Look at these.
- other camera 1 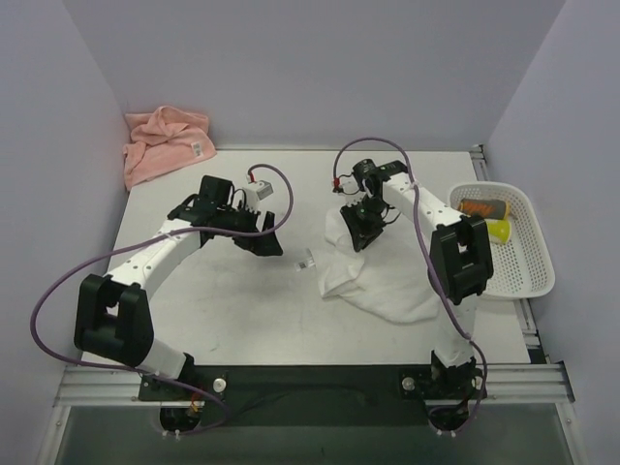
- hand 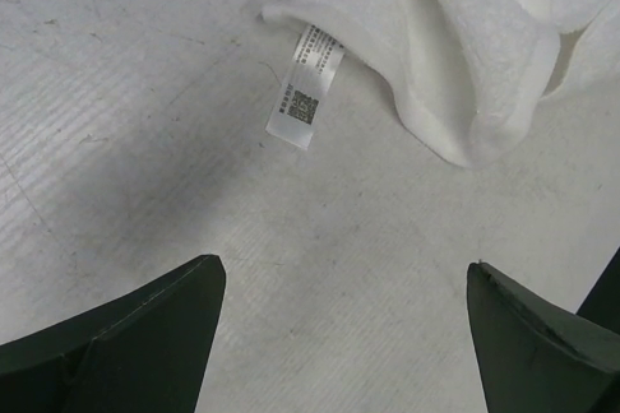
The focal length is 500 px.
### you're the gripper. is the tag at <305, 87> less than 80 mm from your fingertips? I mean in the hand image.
No

